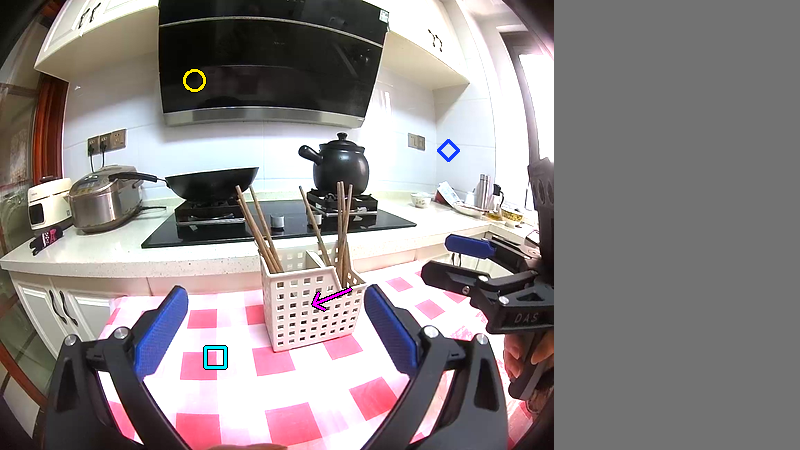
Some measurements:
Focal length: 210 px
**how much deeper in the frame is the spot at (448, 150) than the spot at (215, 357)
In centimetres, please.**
74.3 centimeters

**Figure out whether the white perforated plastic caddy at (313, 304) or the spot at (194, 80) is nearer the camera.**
the white perforated plastic caddy at (313, 304)

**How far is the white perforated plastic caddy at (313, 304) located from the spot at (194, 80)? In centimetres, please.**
83.2 centimeters

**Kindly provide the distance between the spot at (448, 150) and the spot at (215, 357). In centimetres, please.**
162.6 centimeters

